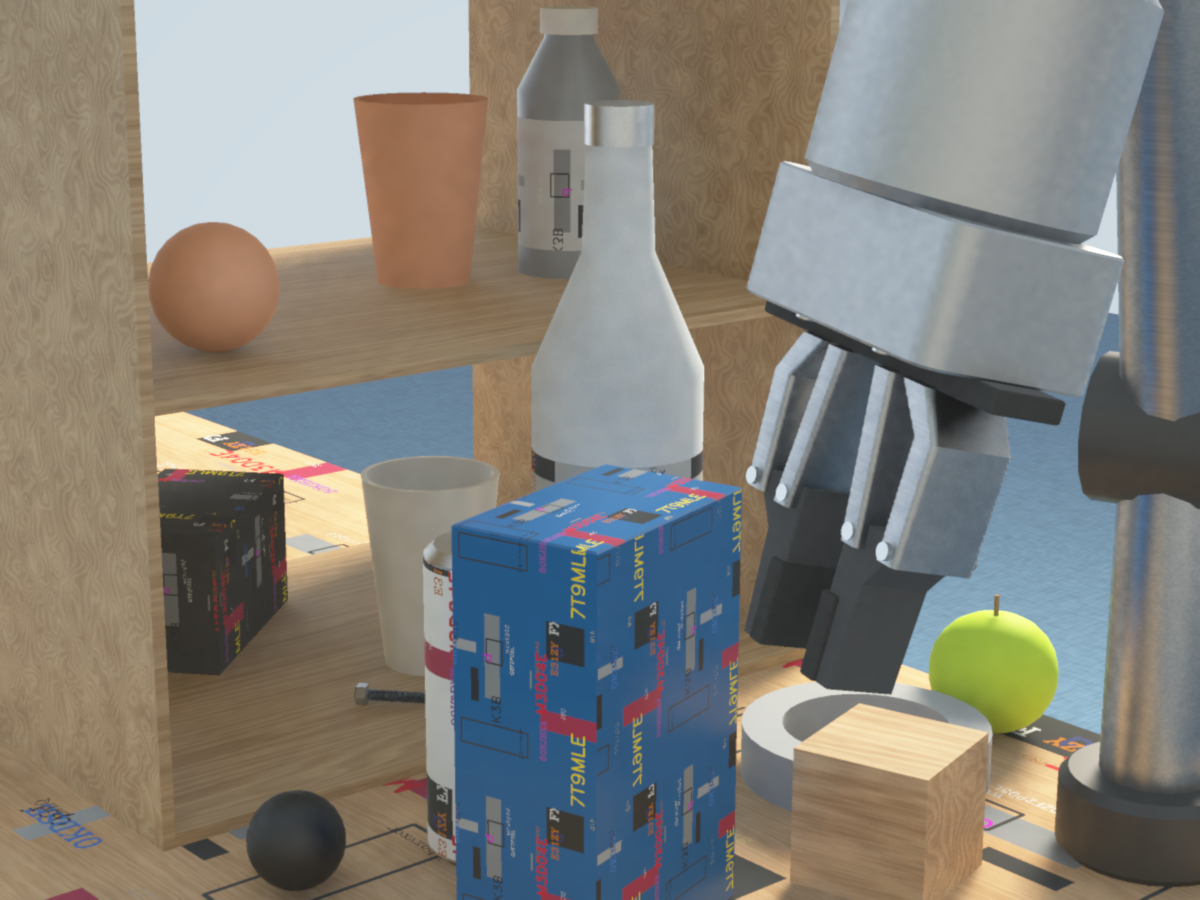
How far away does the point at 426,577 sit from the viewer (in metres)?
0.863

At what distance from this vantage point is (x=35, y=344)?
3.012ft

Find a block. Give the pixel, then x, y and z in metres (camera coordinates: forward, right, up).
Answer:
(888, 806), at (0.840, 0.113, -0.139)

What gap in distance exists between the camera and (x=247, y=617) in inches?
44.25

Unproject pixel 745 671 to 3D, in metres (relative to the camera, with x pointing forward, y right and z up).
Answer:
(1.103, 0.074, -0.113)

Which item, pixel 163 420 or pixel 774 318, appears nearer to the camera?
pixel 774 318

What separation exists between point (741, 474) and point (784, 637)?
1.977 ft

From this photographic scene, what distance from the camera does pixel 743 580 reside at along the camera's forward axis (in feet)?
3.821

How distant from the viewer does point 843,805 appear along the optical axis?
0.851 metres

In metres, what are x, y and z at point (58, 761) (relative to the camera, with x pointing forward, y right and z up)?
(0.969, -0.244, -0.140)

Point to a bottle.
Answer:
(557, 139)

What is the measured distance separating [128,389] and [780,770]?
324 mm

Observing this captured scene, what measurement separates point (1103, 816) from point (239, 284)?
1.384 feet

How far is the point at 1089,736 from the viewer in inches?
40.38

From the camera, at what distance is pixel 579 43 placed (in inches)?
43.77

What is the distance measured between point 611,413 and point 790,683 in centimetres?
24.1

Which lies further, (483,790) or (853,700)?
(853,700)

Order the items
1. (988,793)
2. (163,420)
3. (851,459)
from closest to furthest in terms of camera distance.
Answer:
1. (851,459)
2. (988,793)
3. (163,420)

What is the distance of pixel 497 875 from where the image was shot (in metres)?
0.790
